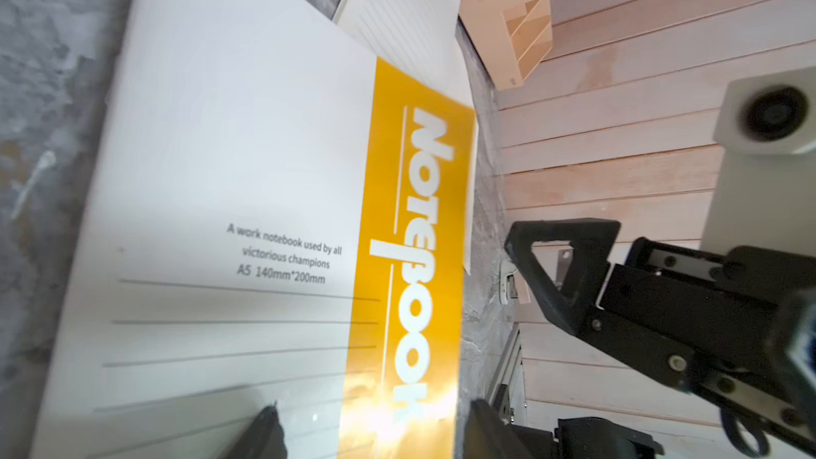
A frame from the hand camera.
From where the fingers are now, what move reaches the notebook at <267, 277>? Give all three directions. Answer in cm. Reply in plain English.
Go 3.2 centimeters left, 2.8 centimeters up and 2.2 centimeters forward.
